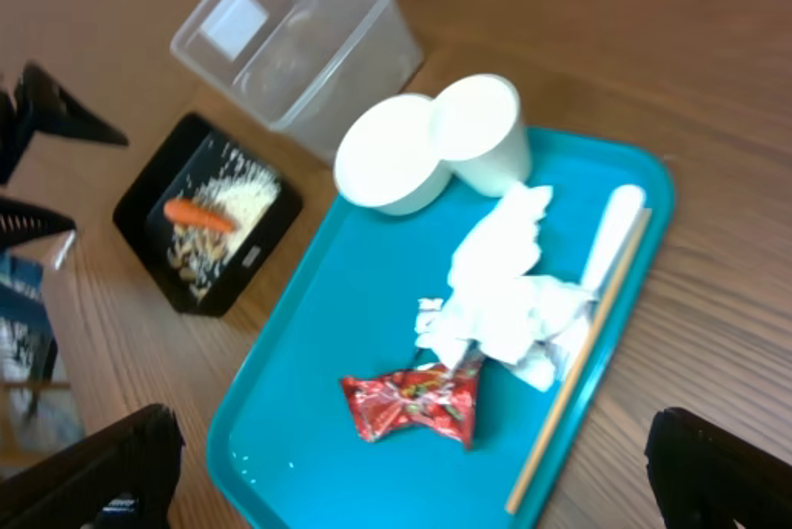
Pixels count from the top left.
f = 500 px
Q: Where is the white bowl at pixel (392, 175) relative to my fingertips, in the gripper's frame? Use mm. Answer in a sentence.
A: You'd move 23mm left, 63mm down and 392mm forward.
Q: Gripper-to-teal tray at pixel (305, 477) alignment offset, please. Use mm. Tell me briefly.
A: 94mm left and 285mm down, roughly.
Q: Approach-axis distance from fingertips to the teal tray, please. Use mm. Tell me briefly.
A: About 236mm.
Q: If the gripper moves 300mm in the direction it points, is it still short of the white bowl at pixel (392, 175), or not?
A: yes
